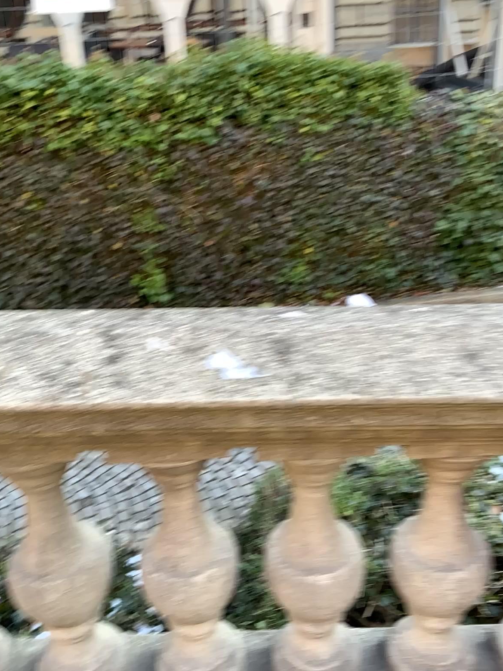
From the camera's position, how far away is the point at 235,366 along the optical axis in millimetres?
1065

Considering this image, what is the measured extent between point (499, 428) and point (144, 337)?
1.95 feet

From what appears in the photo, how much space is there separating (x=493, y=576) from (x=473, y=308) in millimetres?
600

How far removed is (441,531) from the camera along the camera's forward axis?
1.34 m

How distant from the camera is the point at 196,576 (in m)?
1.34

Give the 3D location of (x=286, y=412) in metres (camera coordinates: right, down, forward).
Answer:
(0.05, 0.11, 1.02)

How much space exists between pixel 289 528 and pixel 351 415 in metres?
0.41

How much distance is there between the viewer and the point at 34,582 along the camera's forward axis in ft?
4.36

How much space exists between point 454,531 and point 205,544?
49 centimetres

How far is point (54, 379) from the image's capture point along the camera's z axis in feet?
3.41

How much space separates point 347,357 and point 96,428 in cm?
41

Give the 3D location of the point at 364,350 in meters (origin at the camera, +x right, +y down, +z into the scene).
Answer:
(0.18, 0.02, 1.11)

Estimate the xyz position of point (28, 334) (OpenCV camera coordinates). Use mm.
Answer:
(-375, -1, 1154)

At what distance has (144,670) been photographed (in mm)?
1505

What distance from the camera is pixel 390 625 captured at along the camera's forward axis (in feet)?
6.32

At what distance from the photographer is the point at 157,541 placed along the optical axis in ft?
4.38

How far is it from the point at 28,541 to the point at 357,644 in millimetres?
786

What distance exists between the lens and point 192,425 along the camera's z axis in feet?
3.43
